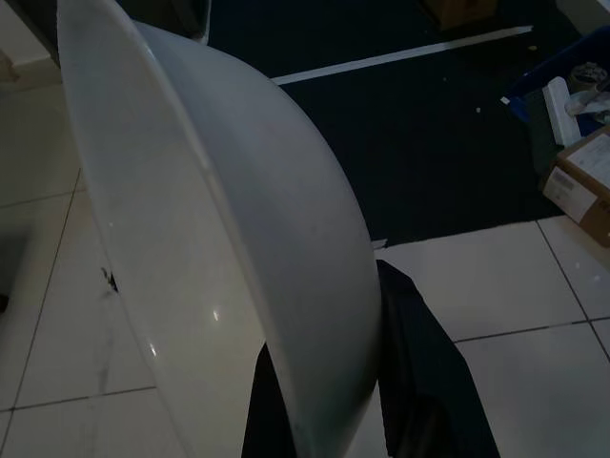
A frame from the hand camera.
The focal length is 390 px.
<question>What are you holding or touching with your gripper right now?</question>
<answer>A large white bowl.</answer>
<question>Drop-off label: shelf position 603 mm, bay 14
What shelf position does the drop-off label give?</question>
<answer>The label gives a shelf position of 603 mm.</answer>
<question>What is the true 3D distance from pixel (472, 19) to the bowl at (218, 259)? I need it in millimeters. Leave out the unit.</question>
<answer>1353</answer>
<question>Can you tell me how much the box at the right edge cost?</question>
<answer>I can't tell what the box cost from what I can see.</answer>
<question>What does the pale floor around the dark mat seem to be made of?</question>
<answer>It seems to be made of glossy tiles.</answer>
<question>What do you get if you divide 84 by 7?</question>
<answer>It's 12.</answer>
